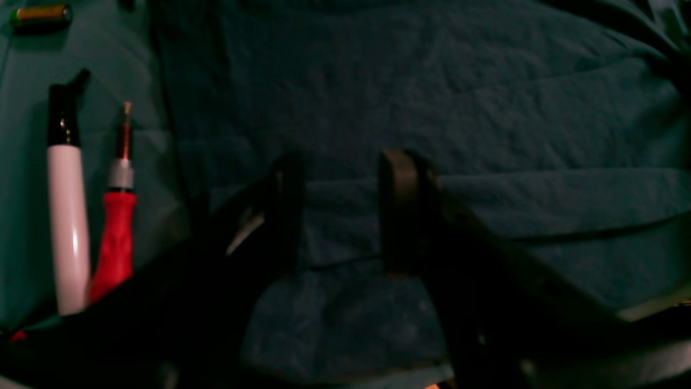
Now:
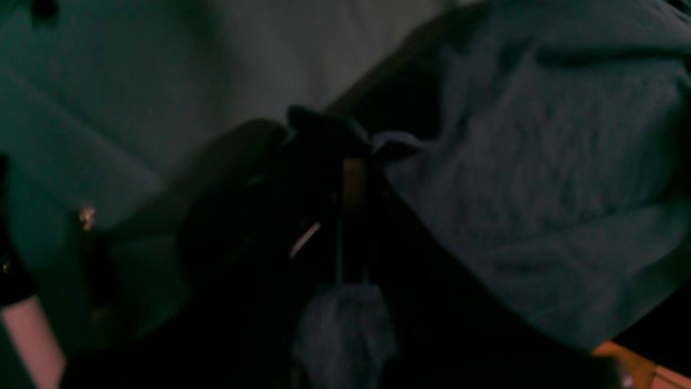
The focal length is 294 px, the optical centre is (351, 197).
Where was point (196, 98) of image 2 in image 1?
[202, 56]
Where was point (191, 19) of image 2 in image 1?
[206, 17]
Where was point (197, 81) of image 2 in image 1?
[204, 47]
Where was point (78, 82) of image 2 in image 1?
[142, 46]
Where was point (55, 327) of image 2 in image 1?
[90, 182]
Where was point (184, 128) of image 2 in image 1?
[192, 72]
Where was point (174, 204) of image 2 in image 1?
[178, 114]
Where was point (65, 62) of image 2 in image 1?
[138, 37]
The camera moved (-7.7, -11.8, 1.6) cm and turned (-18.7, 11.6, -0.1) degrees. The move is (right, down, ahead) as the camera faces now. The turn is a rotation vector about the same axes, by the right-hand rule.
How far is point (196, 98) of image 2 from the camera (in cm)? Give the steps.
In image 1: (202, 56)
Lens distortion: small
Corrected for the turn = (202, 56) rotated by (18.7, -11.6, 0.1) degrees = (56, -133)
Disparity in y = -133 - 98 = -231 px
Pixels from centre = -133 - 197 = -330 px
Depth = (focal length * move down - pixels from centre * move ahead) / disparity = (294 * (-11.8) - (-330) * 1.6) / (-231) = (-3469.2 - (-528)) / (-231) = -2941.2 / (-231) = 12.7 cm
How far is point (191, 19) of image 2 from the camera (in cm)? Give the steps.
In image 1: (206, 17)
Lens distortion: small
Corrected for the turn = (206, 17) rotated by (18.7, -11.6, 0.1) degrees = (46, -212)
Disparity in y = -212 - 19 = -231 px
Pixels from centre = -212 - 197 = -409 px
Depth = (focal length * move down - pixels from centre * move ahead) / disparity = (294 * (-11.8) - (-409) * 1.6) / (-231) = (-3469.2 - (-654.4)) / (-231) = -2814.8 / (-231) = 12.2 cm
